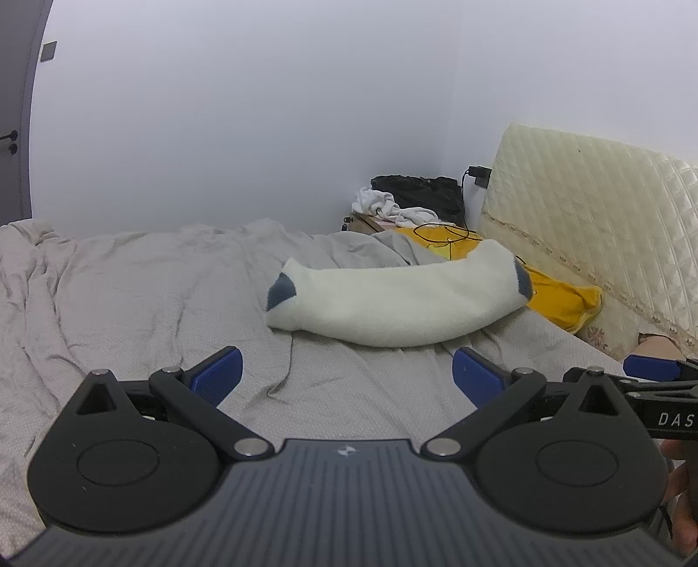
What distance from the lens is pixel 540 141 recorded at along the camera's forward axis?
2.986 feet

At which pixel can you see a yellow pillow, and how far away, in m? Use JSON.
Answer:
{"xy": [563, 297], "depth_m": 0.729}

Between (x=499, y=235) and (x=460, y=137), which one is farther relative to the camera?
(x=460, y=137)

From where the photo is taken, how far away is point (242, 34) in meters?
1.058

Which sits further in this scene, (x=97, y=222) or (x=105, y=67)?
(x=97, y=222)

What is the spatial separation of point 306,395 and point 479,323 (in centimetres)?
34.9

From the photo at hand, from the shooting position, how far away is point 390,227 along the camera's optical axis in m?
1.293

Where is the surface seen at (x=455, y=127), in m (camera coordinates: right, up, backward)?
(0.526, 0.724, -1.440)

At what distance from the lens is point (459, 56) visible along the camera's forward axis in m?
1.311

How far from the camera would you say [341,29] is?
3.740 ft

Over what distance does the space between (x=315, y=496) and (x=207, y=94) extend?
1.480 metres

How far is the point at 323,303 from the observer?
1.961ft

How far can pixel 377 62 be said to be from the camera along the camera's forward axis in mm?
1245

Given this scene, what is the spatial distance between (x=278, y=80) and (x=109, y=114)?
2.607 ft

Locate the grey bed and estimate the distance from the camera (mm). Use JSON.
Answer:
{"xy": [143, 305], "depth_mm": 543}

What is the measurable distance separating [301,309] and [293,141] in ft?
3.271

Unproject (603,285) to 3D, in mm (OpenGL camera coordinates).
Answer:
(693, -31, -695)

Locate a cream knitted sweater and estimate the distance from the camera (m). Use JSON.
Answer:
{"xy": [393, 301], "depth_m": 0.622}

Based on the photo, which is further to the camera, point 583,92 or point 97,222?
point 97,222

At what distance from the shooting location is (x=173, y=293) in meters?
0.606
